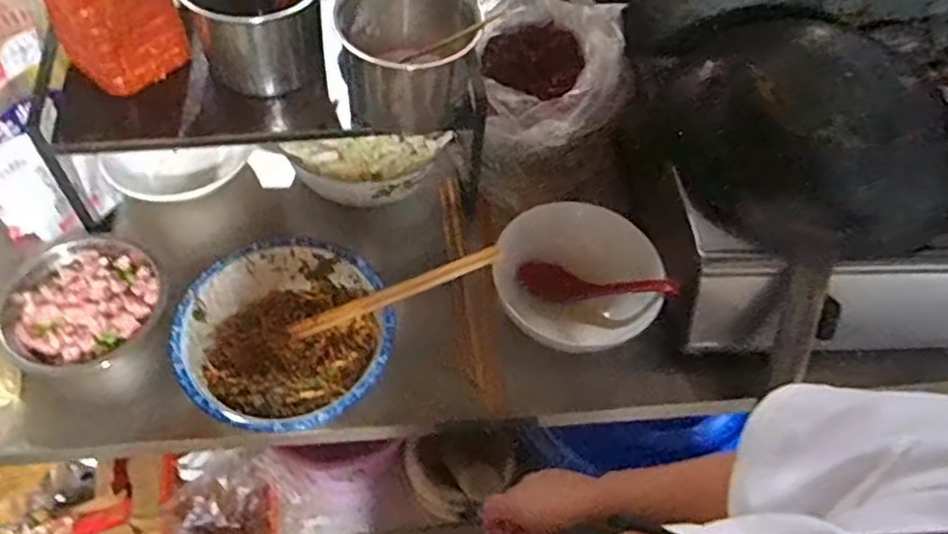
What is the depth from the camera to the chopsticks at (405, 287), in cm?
66.5
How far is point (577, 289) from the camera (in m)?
0.696
